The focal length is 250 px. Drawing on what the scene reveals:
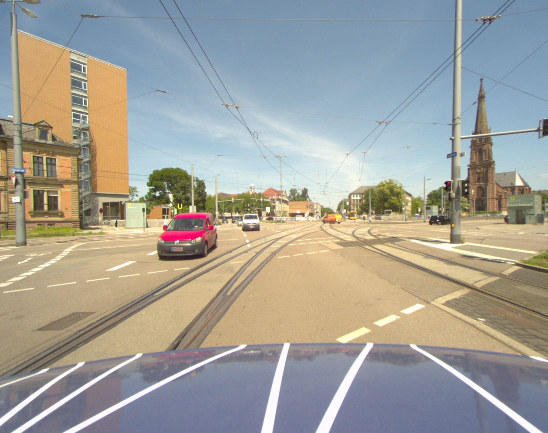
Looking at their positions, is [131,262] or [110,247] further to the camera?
[110,247]

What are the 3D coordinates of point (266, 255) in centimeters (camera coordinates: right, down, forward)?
(-29, 174, 1094)

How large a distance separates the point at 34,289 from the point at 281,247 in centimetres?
933

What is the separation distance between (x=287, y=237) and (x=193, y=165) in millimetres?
27462

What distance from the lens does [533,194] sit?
31936 mm

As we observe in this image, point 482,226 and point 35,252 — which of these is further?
point 482,226

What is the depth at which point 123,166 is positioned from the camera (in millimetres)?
61998

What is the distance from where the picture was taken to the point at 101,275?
778cm

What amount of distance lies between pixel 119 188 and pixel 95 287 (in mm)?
64308

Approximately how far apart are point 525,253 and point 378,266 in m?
6.84

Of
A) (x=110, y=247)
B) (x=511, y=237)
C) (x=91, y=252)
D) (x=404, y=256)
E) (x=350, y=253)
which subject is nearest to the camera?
(x=404, y=256)

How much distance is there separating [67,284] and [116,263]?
279 cm

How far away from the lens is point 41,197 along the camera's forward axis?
32.0 m

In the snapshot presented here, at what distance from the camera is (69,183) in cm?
3346

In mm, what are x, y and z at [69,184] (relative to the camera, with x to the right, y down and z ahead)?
(-26215, -4111, 33459)

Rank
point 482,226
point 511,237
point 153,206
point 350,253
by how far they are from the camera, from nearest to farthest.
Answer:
point 350,253
point 511,237
point 482,226
point 153,206

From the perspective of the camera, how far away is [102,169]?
59.3 meters

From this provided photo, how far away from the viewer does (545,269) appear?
6.14 meters

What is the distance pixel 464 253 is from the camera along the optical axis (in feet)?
31.0

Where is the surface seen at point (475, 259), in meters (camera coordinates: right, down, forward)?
(7.08, 1.51, 8.19)

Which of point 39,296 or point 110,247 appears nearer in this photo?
point 39,296

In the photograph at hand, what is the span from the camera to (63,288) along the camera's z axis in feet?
21.5

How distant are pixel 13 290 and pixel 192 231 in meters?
6.34
